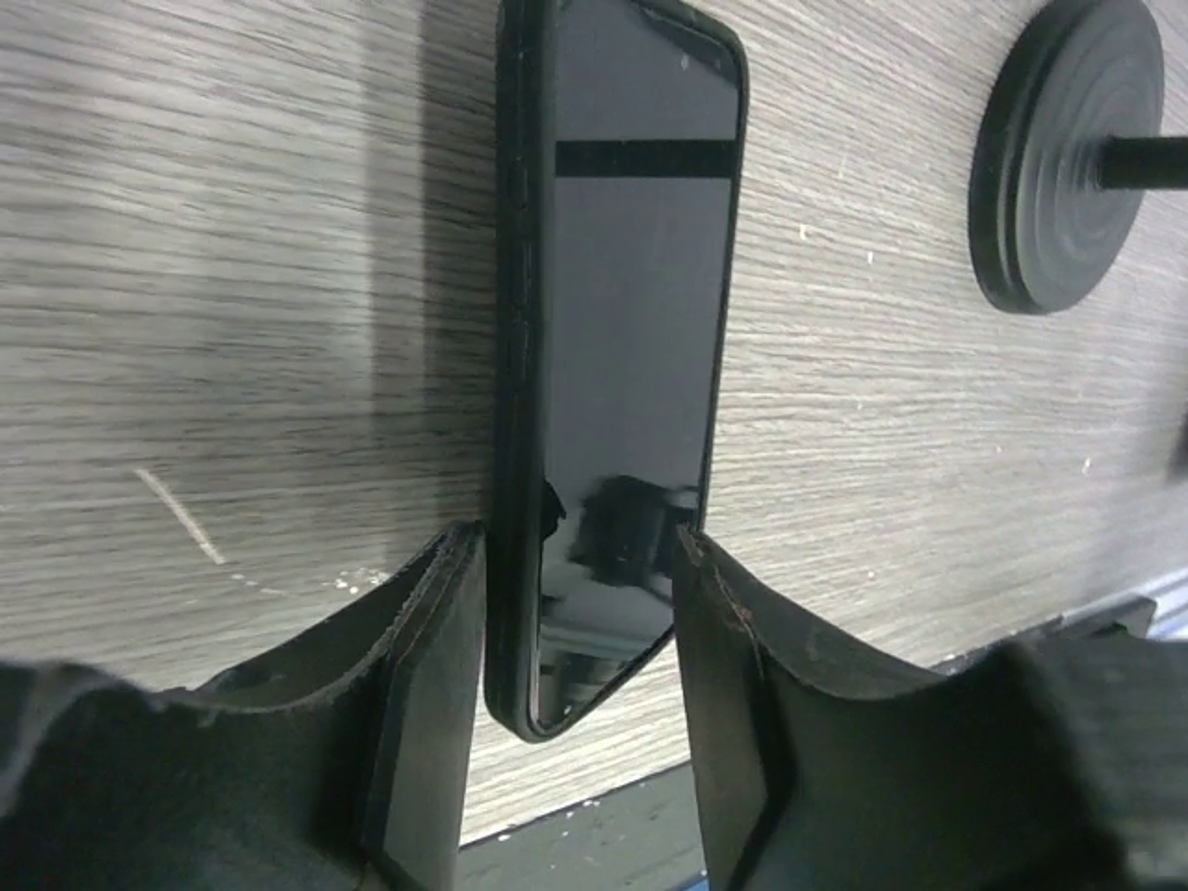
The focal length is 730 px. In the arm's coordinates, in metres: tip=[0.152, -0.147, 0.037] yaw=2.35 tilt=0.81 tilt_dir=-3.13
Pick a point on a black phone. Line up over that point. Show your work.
Black phone: pixel (620, 93)
Where the gripper would land: (570, 533)
Error right in the picture ≈ 0.014 m
Error up in the picture ≈ 0.084 m
Picture right, in the arm's axes = (cos(yaw), sin(yaw)) = (cos(2.35), sin(2.35)) = (-0.703, 0.711)
Picture up, in the arm's axes = (-sin(yaw), cos(yaw)) = (-0.711, -0.703)
Move = error right × picture right + error up × picture up = 0.014 × (-0.703, 0.711) + 0.084 × (-0.711, -0.703) = (-0.070, -0.049) m
Goal = tip + move = (0.152, -0.147) + (-0.070, -0.049) = (0.082, -0.196) m
Length of the move = √((-0.070)² + (-0.049)²) = 0.085 m
Already lined up (within 0.02 m)? 0.085 ≥ 0.02, so no
